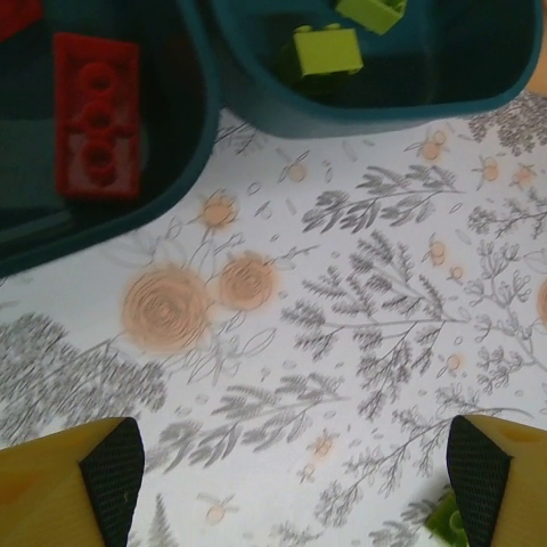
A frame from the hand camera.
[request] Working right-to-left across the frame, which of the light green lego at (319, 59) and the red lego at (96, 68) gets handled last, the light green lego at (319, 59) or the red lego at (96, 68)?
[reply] the red lego
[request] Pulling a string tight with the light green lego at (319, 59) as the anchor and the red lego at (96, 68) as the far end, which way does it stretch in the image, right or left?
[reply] left
